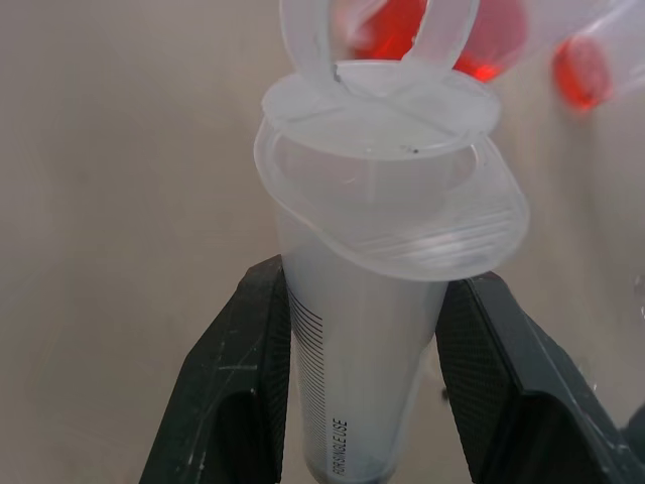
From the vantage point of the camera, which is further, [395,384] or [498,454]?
[395,384]

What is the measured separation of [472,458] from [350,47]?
8.37 inches

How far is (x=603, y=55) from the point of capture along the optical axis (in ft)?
1.014

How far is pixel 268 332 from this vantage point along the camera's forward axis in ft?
0.221

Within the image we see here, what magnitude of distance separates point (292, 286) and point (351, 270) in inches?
0.64

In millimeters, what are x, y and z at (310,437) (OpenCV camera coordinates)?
(-4, 50, 107)

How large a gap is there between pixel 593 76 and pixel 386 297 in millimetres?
344

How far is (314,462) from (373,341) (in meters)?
0.053

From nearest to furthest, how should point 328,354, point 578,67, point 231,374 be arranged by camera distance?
point 231,374
point 328,354
point 578,67

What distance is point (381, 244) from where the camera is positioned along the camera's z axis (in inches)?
2.61

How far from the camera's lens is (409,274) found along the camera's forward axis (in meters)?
0.065

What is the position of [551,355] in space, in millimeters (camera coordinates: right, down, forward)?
(35, 17, 62)

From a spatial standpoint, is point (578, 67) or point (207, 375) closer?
point (207, 375)

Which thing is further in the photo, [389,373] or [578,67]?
[578,67]

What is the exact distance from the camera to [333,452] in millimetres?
103

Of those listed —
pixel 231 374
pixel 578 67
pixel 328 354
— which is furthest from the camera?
pixel 578 67

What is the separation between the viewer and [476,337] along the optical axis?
69mm

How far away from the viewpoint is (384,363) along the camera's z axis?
8.3 cm

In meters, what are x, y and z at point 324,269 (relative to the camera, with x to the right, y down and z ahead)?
(0.000, 0.004, 0.071)

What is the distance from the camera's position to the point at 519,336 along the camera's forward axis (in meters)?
0.064

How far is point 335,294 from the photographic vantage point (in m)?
0.073
